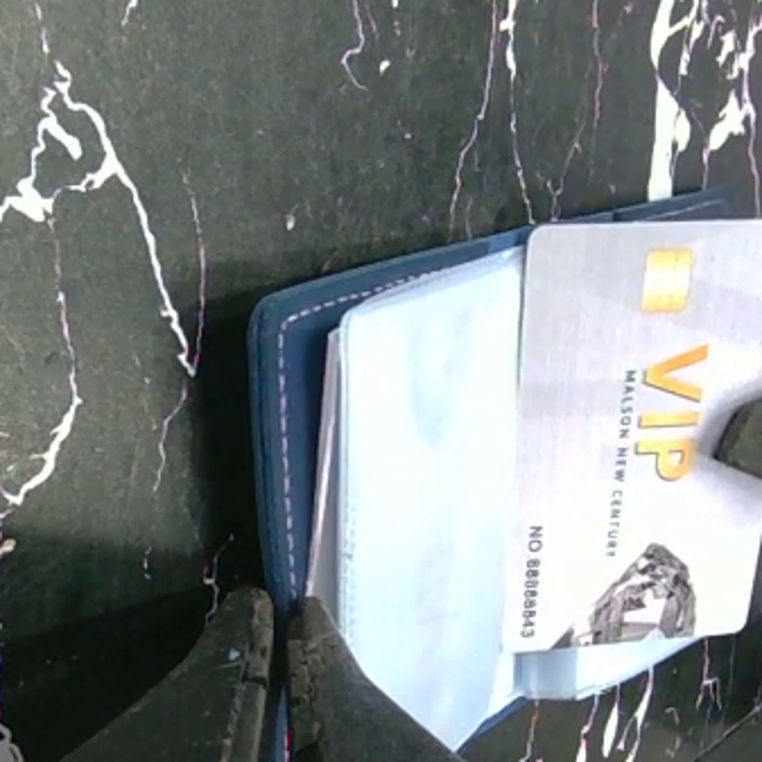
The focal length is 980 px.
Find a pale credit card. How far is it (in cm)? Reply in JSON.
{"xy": [659, 301], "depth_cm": 17.5}
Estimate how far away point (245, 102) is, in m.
0.13
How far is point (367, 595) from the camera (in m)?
0.15
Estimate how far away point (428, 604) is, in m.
0.17
